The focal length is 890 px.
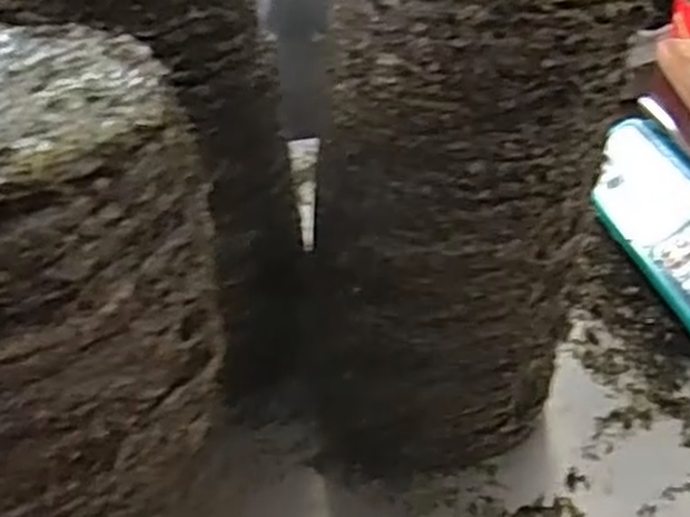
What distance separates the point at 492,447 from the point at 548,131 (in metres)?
0.287

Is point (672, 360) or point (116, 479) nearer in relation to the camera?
point (116, 479)

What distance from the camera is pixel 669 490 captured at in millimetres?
679

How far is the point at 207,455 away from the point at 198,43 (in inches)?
11.12

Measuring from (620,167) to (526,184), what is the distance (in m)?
0.497

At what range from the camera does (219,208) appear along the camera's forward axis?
665mm

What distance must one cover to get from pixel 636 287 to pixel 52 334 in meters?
0.652

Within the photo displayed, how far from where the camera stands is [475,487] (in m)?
0.694

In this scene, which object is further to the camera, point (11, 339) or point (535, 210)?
point (535, 210)

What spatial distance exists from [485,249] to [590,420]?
25.4 cm

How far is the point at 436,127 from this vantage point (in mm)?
530

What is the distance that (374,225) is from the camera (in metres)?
0.576

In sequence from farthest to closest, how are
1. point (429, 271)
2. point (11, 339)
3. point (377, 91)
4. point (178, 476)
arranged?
point (429, 271)
point (377, 91)
point (178, 476)
point (11, 339)

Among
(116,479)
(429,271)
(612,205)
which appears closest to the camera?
(116,479)

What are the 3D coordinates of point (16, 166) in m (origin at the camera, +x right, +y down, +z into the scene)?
(-0.121, -0.035, 0.348)

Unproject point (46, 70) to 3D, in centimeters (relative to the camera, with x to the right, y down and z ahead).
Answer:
(-14.3, -9.1, 44.9)

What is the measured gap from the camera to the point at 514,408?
69.2 cm

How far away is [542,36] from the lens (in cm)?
49.4

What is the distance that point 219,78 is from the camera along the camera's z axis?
64.6 cm

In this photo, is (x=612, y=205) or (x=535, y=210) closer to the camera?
(x=535, y=210)

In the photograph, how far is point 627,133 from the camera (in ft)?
3.341

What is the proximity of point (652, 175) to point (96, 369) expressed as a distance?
2.388 ft

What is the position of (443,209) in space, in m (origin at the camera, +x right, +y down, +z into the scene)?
(0.062, -0.031, 0.559)
